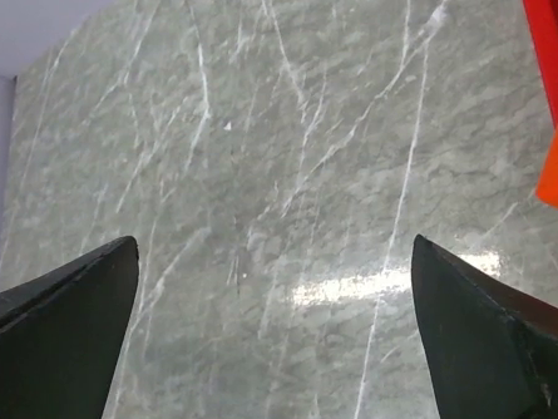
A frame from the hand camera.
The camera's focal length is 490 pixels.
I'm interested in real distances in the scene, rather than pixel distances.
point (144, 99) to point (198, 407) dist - 15 inches.
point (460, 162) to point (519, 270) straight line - 3 inches.
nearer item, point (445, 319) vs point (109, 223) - Point (445, 319).
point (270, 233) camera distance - 18 inches.
